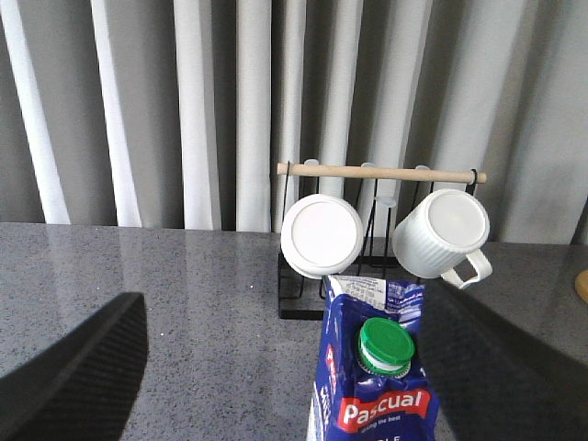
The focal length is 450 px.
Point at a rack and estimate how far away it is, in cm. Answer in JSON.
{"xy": [292, 285], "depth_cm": 59.5}
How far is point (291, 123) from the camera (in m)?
0.629
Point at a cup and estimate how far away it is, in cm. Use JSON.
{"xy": [444, 233], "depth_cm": 47.2}
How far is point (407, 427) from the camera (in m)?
0.255
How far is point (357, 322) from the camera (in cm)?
26.4
